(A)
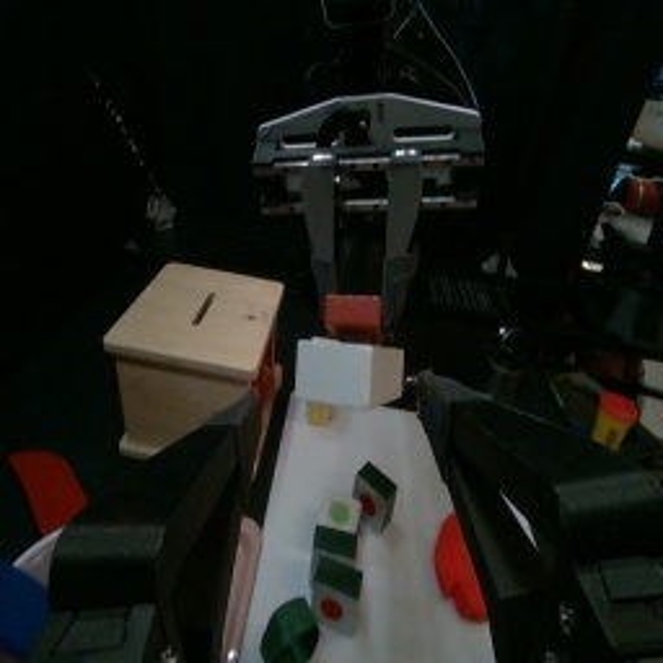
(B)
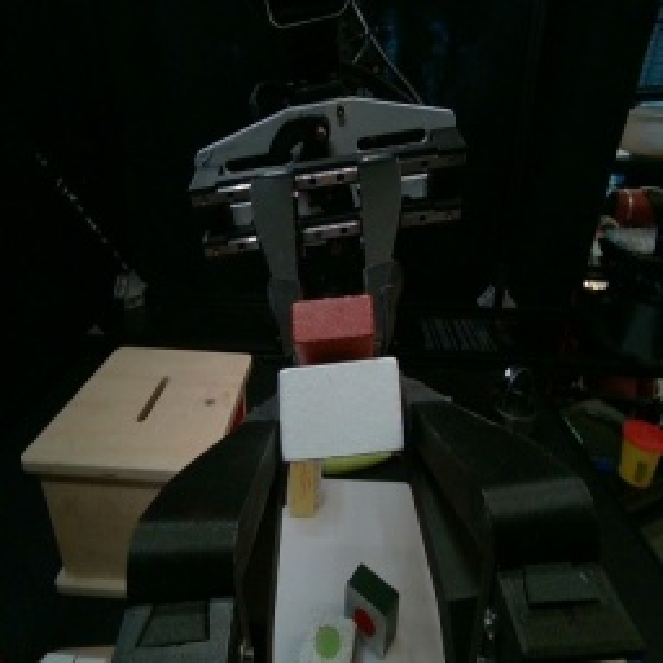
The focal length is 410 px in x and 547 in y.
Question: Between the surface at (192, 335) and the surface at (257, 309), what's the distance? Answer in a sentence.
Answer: The estimated distance from the surface at (257, 309) to the surface at (192, 335) is 13.8 cm.

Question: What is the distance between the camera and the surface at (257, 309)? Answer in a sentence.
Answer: The camera sees the surface at (257, 309) at a depth of 81.5 cm.

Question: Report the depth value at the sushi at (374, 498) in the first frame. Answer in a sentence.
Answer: The z-distance from the camera to the sushi at (374, 498) in the first frame is 38.0 cm.

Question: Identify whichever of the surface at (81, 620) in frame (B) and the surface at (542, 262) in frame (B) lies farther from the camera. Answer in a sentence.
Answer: Between the surface at (81, 620) in frame (B) and the surface at (542, 262) in frame (B), the more distant from the lens is the surface at (542, 262) in frame (B).

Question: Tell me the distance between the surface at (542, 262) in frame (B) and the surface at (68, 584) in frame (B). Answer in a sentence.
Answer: Going straight from the surface at (542, 262) in frame (B) to the surface at (68, 584) in frame (B) covers 81.5 cm.

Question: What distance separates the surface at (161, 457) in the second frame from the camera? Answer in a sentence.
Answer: Relative to the camera, the surface at (161, 457) in the second frame sits at a depth of 30.7 cm.

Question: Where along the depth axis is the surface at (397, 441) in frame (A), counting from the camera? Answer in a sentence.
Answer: By my estimate, the surface at (397, 441) in frame (A) is 48.7 cm from the camera.

